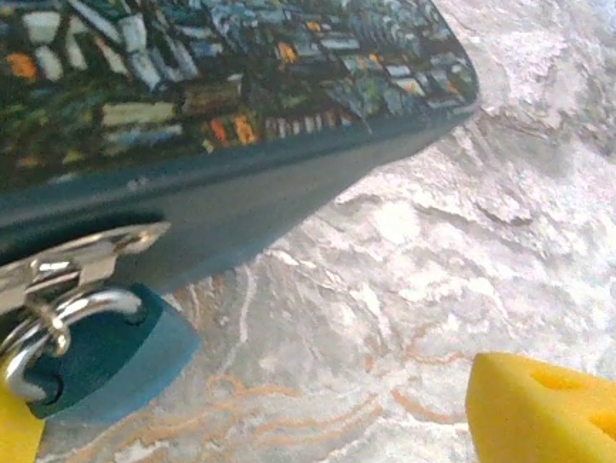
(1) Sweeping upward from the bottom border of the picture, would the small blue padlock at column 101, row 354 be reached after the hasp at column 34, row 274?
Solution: no
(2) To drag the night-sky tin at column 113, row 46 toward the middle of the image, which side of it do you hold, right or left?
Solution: right
